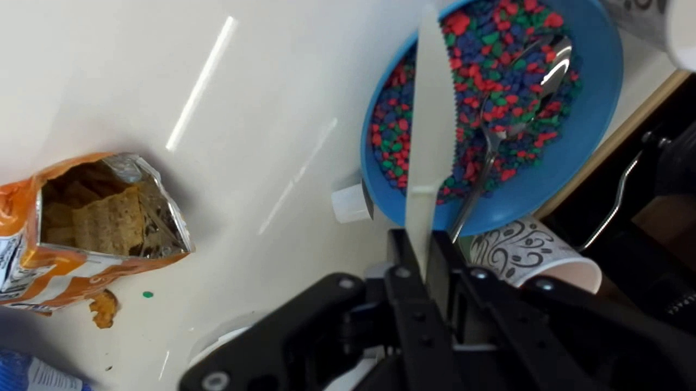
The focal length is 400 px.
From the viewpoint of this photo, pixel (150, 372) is 18 inches away.
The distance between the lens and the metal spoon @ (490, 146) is 11 inches.
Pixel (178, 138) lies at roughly 11 inches from the camera.
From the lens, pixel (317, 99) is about 11 inches away.
